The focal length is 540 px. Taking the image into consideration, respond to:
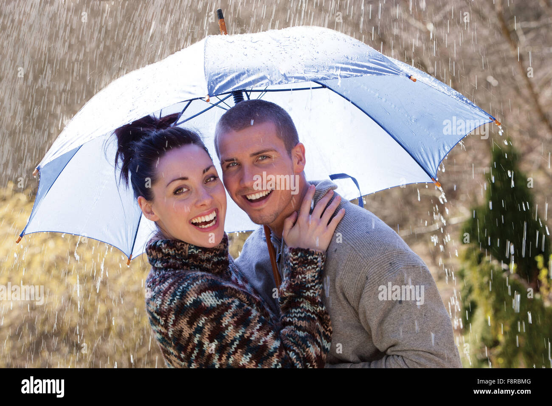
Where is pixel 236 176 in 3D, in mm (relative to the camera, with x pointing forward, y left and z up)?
(2830, 206, 142)

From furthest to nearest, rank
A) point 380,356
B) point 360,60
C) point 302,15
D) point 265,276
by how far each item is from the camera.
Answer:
point 302,15 > point 265,276 > point 380,356 > point 360,60

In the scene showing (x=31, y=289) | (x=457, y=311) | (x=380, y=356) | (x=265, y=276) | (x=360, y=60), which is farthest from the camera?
(x=457, y=311)

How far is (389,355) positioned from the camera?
7.93 ft

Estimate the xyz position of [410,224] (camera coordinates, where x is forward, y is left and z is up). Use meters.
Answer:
(9.45, -2.36, -0.37)

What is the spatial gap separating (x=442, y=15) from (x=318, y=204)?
7470 millimetres

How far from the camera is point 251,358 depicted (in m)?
2.27

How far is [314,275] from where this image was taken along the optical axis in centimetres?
244

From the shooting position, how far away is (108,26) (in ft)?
36.8

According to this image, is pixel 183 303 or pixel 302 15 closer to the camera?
pixel 183 303

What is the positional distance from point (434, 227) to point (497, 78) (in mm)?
2586

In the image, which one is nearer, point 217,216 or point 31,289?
point 217,216

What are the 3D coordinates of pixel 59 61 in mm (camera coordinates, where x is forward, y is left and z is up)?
(10586, 4262, 2776)

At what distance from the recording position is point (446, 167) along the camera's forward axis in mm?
8914

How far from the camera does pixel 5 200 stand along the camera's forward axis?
7242mm

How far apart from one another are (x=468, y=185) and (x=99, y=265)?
585 cm

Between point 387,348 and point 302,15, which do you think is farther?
point 302,15

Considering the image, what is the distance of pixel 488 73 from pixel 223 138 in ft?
23.5

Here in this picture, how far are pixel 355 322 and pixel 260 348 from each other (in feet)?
1.66

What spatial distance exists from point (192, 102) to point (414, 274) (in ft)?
5.67

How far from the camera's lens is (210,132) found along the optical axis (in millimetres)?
3449

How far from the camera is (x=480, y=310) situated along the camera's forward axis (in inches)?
229

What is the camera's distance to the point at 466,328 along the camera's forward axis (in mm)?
5996
